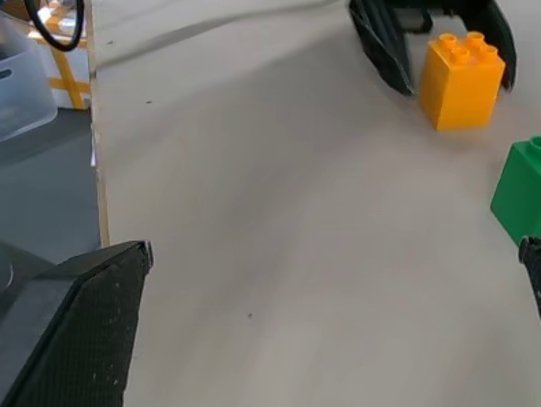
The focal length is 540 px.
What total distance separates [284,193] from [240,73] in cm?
10.9

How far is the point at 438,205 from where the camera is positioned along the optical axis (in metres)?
0.241

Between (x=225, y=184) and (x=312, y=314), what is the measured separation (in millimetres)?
84

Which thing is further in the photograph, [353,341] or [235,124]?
[235,124]

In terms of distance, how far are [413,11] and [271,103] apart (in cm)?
10.1

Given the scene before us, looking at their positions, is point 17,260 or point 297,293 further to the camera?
point 17,260

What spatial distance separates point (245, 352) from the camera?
7.57 inches

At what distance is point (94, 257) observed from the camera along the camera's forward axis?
3.44 inches

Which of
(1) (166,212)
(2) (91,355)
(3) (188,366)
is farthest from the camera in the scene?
(1) (166,212)

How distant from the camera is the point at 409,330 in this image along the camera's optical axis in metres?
0.194

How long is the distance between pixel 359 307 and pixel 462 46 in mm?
152

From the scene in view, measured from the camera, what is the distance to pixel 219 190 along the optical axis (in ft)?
0.842

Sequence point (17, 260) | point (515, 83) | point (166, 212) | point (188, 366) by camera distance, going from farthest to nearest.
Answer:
point (17, 260)
point (515, 83)
point (166, 212)
point (188, 366)

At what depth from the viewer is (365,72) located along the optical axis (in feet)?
1.065

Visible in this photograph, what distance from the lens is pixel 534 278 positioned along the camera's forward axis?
0.317 feet

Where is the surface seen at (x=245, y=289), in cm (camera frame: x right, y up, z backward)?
(-1.0, -3.4, -21.3)

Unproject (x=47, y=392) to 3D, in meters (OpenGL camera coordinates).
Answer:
(-0.026, -0.022, -0.063)

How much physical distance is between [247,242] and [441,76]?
13.1cm

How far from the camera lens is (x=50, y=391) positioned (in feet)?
0.209

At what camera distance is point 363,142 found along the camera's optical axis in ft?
0.904

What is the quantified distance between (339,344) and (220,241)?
7.0 cm

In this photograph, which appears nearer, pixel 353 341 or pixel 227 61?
pixel 353 341

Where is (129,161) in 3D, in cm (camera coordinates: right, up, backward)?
(-6.9, 2.1, -27.5)
